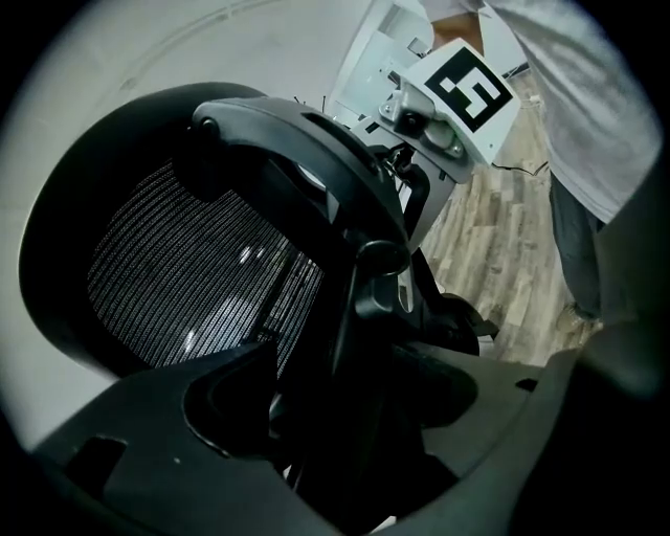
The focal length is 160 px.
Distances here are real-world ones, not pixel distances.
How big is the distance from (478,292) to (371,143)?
5.102 ft

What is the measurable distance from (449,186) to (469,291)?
1.518 meters

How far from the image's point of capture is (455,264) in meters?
1.391

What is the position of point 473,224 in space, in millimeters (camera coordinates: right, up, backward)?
(1489, 444, -1355)

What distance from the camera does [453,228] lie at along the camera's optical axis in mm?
1589

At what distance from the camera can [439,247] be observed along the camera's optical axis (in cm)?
168.6

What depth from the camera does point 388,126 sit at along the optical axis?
113mm

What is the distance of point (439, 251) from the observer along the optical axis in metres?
1.659

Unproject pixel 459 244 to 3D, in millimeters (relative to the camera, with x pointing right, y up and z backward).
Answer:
(1336, 231, -1448)

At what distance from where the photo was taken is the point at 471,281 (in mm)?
1168

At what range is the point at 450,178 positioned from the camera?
0.392ft

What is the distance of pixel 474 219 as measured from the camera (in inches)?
53.64

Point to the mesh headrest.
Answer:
(200, 273)

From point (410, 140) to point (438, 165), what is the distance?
0.111ft

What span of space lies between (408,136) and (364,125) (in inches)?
1.65

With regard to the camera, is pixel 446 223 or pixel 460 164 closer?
pixel 460 164
